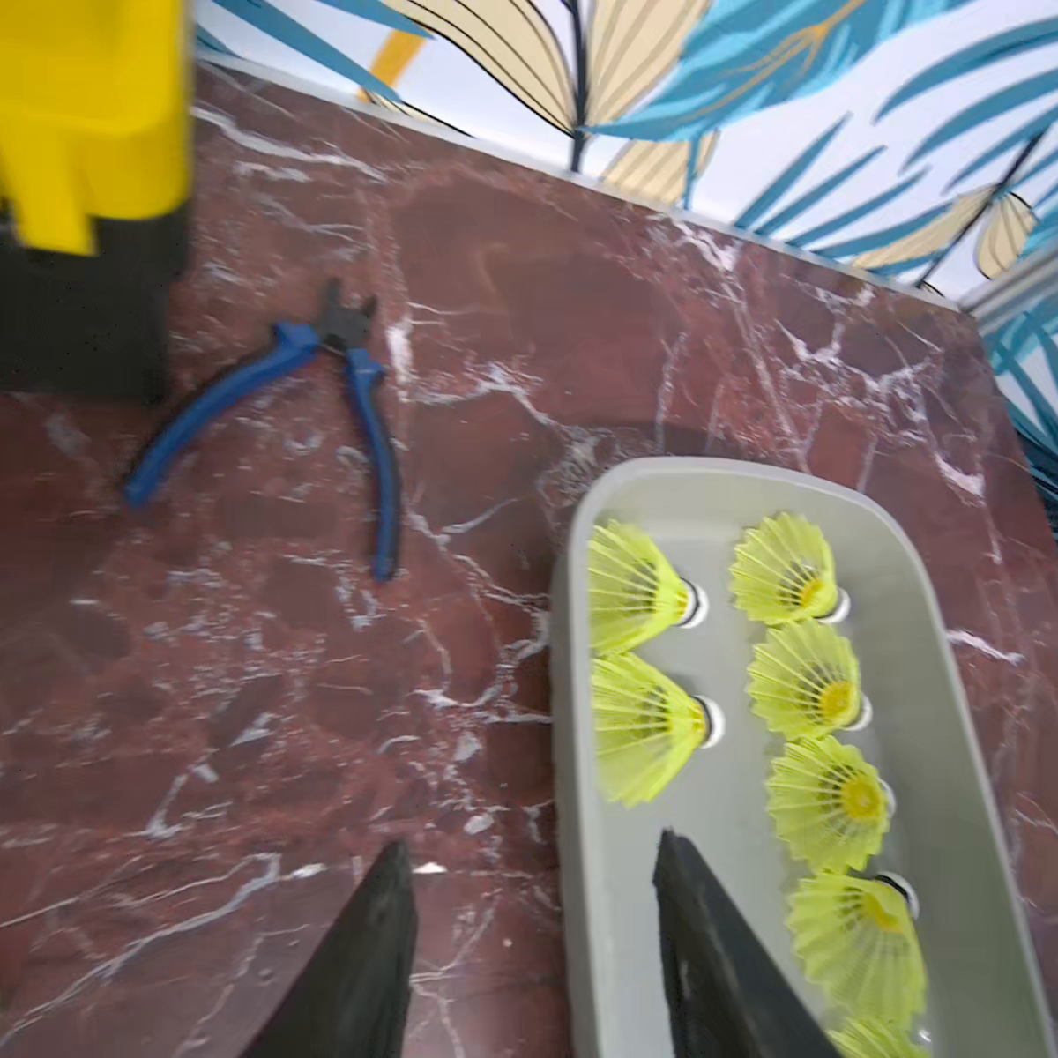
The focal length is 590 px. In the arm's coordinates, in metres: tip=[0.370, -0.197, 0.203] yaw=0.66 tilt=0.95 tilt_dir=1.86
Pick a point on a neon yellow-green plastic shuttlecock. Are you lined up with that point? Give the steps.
Neon yellow-green plastic shuttlecock: pixel (644, 600)
Going straight down, the gripper lands at: (333, 819)
Offset right in the picture ≈ 0.126 m
Offset up in the picture ≈ 0.089 m
Picture right, in the arm's axes = (cos(yaw), sin(yaw)) = (cos(0.66), sin(0.66)) = (0.790, 0.613)
Picture up, in the arm's axes = (-sin(yaw), cos(yaw)) = (-0.613, 0.790)
Move = offset right × picture right + offset up × picture up = 0.126 × (0.790, 0.613) + 0.089 × (-0.613, 0.790) = (0.045, 0.148) m
New position = tip + move = (0.370, -0.197) + (0.045, 0.148) = (0.415, -0.049) m
Distance to move = √(0.045² + 0.148²) = 0.155 m
Lined up (within 0.02 m)? 0.155 ≥ 0.02, so no
